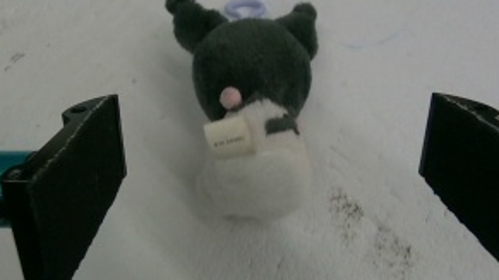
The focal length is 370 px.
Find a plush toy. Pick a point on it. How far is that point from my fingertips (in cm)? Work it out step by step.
Where the fingertips would meet: pixel (261, 128), depth ≈ 11.2 cm
Plush toy: pixel (254, 52), depth ≈ 17.6 cm
Forward = object depth - fingertip depth = 17.6 - 11.2 = 6.4 cm
Right of the fingertips ≈ 0.2 cm
Down from the fingertips ≈ -3.1 cm
Straight-line distance = sqrt(forward^2 + right^2 + down^2) = sqrt(6.4^2 + 0.2^2 + (-3.1)^2) = 7.1 cm
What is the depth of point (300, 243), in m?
0.187
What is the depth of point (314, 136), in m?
0.214
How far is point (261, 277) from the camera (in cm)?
18.0
